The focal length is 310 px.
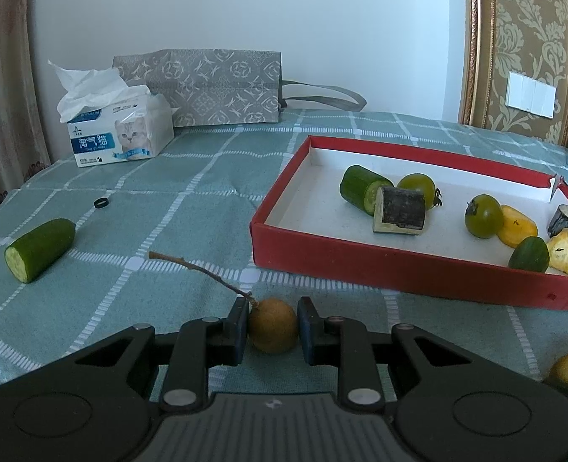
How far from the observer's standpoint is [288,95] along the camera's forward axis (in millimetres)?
565

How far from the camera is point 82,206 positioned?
277 millimetres

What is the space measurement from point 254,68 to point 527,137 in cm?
59.6

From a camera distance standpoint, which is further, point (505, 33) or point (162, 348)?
point (505, 33)

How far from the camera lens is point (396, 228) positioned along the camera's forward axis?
22.0 centimetres

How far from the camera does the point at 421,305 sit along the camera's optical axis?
0.575 feet

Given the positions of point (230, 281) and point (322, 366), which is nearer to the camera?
point (322, 366)

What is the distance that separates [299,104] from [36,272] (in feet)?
1.782

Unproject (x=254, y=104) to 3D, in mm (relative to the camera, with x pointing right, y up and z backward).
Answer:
(-45, 196, -459)

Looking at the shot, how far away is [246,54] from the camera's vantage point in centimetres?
42.1

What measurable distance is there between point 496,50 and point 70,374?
0.845m

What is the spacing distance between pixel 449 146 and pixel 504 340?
0.350 meters

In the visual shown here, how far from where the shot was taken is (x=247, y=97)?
1.504ft

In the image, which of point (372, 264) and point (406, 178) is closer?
point (372, 264)

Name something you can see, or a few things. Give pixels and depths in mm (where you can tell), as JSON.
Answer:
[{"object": "small black ring", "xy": [101, 202]}, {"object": "tissue pack", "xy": [121, 135], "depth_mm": 353}, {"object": "long twig stem", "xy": [185, 263]}, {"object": "brown longan", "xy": [274, 325], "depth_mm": 129}, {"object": "red box", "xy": [381, 267], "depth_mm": 177}, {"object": "grey patterned bag", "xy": [213, 89], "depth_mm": 452}]

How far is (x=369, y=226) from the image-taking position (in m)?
0.243

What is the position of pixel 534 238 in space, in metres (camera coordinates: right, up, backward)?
(0.183, -0.005, -0.175)

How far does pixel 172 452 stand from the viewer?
1.73 inches
